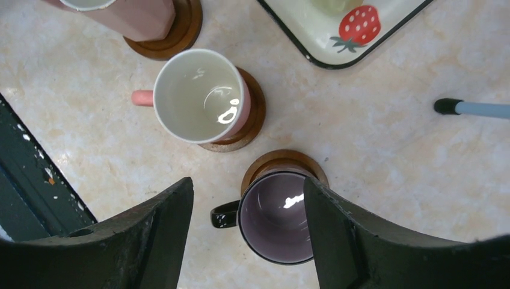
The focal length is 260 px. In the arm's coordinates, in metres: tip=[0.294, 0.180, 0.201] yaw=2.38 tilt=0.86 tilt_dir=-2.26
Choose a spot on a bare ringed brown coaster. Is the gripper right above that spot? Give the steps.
Bare ringed brown coaster: pixel (282, 156)
Where the gripper would land: (263, 161)
Error right in the picture ≈ 0.023 m
Error up in the picture ≈ 0.006 m
Picture right, in the arm's axes = (cos(yaw), sin(yaw)) = (cos(2.38), sin(2.38)) = (-0.724, 0.690)
Picture up, in the arm's axes = (-sin(yaw), cos(yaw)) = (-0.690, -0.724)
Move = error right * picture right + error up * picture up = 0.023 * (-0.724, 0.690) + 0.006 * (-0.690, -0.724) = (-0.021, 0.012) m
Goal = tip + move = (0.294, 0.180) + (-0.021, 0.012) = (0.273, 0.192) m
Distance to move = sqrt((-0.021)^2 + 0.012^2) = 0.024 m
Lined up (within 0.02 m)? 0.024 >= 0.02, so no
